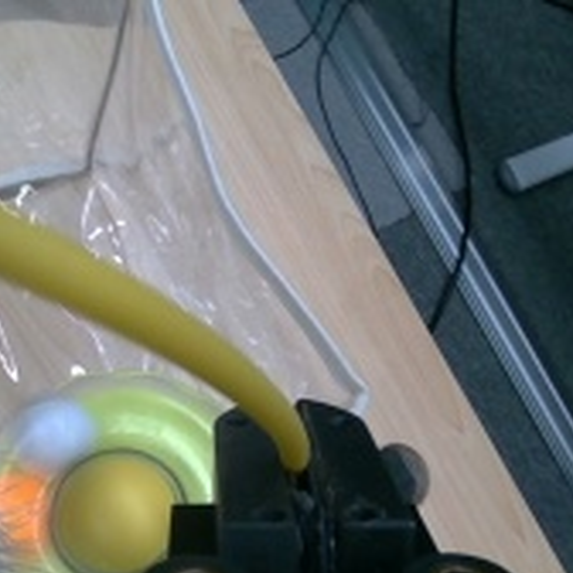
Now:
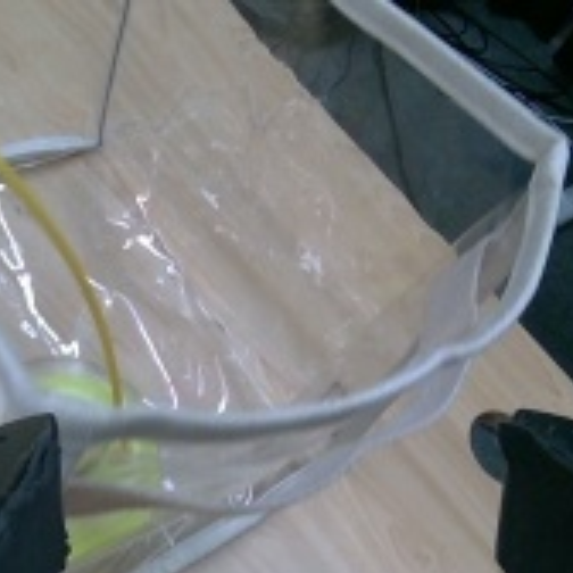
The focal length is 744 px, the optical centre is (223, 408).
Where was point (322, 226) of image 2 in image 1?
[281, 256]
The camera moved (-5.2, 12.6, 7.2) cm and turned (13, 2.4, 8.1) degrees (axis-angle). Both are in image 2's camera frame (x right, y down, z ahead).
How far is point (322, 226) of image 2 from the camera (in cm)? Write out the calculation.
Same point in image 1: (281, 256)
Lens distortion: small
Without the rotation = (281, 256) rotated by (-13, -2.4, -8.1) degrees = (239, 422)
Shift in y = 422 − 226 = 196 px
Pixels from centre = 422 − 408 = 14 px
Depth = (focal length × move down − pixels from centre × move ahead) / shift = (744 × 12.6 − 14 × 7.2) / 196 = (9374.4 − 100.8) / 196 = 9273.6 / 196 = 47.3 cm
